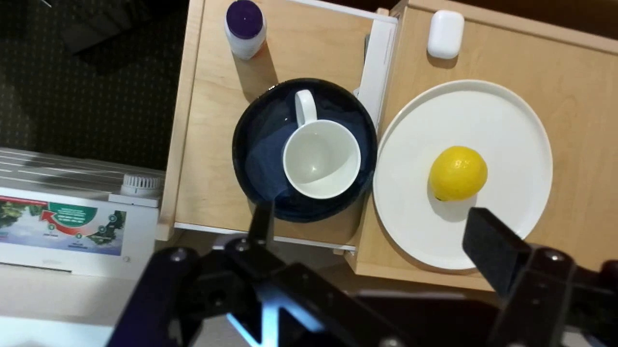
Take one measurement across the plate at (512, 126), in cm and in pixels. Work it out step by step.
True size ~ 25.9 cm
Edges: (380, 219), (542, 125)
Apparent size = sqrt((542 - 380)**2 + (219 - 125)**2) = 187 px
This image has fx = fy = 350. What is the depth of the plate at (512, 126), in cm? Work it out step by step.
Distance = focal length * true size / apparent size = 350 * 25.9 / 187 = 48.5 cm
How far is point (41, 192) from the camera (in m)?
0.571
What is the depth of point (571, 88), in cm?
50.7
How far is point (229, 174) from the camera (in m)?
0.509
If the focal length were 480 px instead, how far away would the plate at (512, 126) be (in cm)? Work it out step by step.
Distance = focal length * true size / apparent size = 480 * 25.9 / 187 = 66.5 cm
